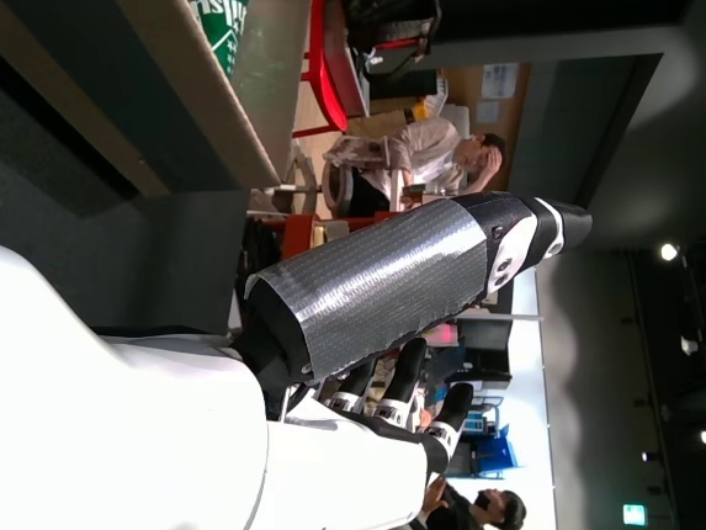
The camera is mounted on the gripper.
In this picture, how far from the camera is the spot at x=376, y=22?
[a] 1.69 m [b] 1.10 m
a
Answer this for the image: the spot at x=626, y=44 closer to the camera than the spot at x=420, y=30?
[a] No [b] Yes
a
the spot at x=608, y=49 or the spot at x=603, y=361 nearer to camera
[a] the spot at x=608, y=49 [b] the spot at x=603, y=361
a
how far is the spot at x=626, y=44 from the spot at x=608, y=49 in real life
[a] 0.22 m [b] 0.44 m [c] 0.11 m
c
